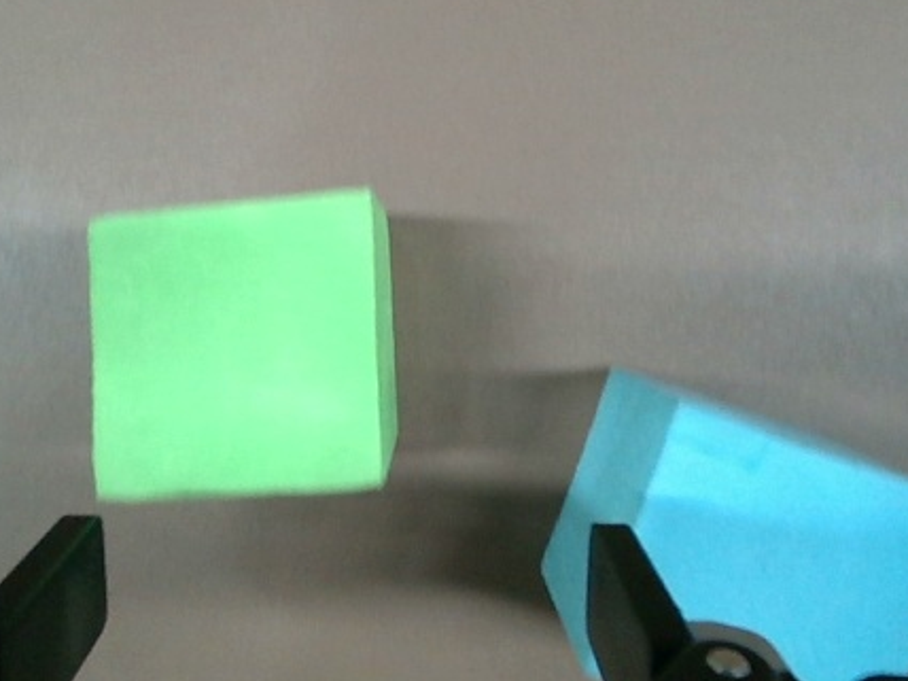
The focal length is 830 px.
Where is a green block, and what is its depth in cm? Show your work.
Location: (238, 312)
Endpoints: (235, 202), (247, 493)
Apparent span = sqrt((247 - 235)^2 + (493 - 202)^2) = 291 px
Physical span: about 5.9 cm
Distance = focal length * physical span / apparent span = 830 * 5.9 / 291 = 16.8 cm
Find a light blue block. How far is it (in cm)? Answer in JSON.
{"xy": [777, 535], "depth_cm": 16.1}
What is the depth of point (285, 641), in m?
0.223
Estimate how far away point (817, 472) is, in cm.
16.2
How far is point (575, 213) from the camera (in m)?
0.224
